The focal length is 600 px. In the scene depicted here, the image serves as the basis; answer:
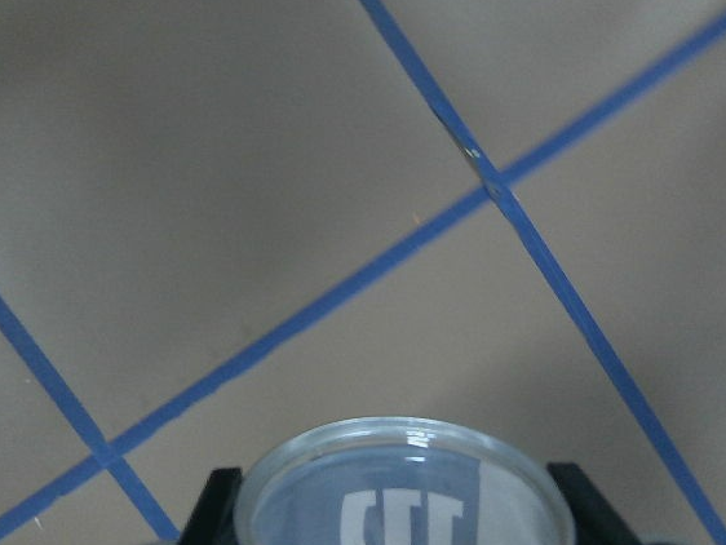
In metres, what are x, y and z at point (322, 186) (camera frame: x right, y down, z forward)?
(-0.019, -0.040, 0.280)

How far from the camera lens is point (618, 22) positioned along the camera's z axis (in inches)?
11.88

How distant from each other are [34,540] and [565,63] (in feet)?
1.103

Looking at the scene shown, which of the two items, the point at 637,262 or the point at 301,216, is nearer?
the point at 301,216

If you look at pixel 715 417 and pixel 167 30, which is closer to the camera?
pixel 167 30

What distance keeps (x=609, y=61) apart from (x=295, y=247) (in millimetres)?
182

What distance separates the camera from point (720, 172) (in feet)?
1.039

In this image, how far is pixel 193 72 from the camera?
267mm

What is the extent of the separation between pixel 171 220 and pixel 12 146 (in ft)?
0.241

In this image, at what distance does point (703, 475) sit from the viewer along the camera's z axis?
32.6 centimetres

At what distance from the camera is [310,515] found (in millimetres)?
158

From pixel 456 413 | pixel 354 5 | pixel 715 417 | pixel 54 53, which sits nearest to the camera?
pixel 54 53

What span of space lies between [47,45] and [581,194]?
0.258m

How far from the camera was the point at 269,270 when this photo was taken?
0.278 m

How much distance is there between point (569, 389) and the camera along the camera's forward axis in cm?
30.9

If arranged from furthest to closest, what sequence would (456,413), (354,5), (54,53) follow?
1. (456,413)
2. (354,5)
3. (54,53)

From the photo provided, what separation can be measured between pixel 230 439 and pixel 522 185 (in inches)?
7.35

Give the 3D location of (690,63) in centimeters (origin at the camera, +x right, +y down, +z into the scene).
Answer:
(16.7, -10.7, 31.0)

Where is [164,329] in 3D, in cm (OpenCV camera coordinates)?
(-9.0, 2.6, 27.1)

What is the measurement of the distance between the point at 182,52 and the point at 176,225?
7.7cm

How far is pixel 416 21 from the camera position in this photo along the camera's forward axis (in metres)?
0.284

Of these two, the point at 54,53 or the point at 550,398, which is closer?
the point at 54,53

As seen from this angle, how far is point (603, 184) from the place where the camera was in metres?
0.306
